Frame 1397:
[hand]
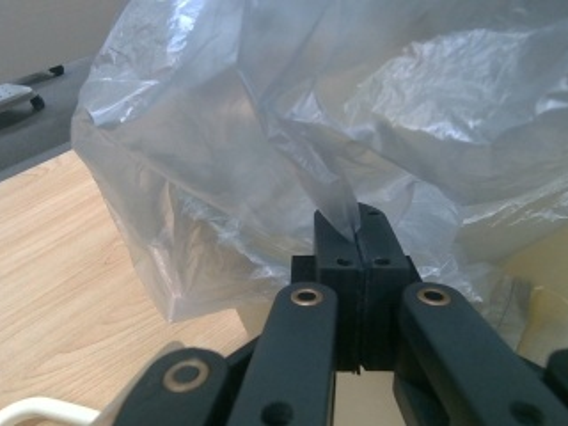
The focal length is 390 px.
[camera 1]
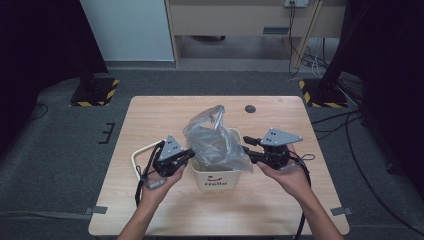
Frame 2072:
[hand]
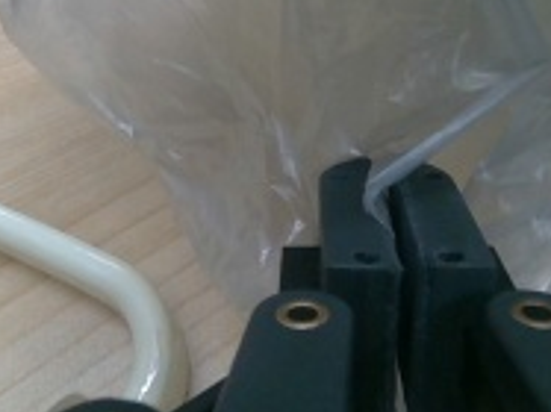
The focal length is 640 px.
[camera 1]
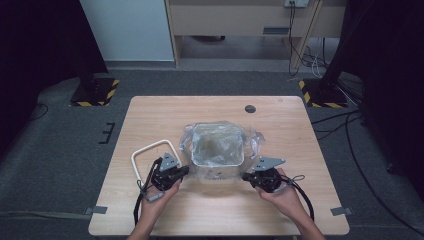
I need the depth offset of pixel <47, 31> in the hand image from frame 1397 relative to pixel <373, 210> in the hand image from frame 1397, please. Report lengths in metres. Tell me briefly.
Just about 1.13 m.
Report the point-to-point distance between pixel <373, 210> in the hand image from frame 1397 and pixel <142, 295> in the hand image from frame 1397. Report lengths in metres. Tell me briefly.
That's roughly 0.24 m.
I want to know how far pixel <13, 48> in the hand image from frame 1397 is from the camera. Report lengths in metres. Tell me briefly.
The depth is 1.21 m.
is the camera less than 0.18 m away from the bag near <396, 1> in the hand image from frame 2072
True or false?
True
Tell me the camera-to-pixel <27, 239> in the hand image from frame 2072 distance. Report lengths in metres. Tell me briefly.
0.17 m.
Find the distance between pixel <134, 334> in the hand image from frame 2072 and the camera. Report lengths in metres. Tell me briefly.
That's 0.15 m.
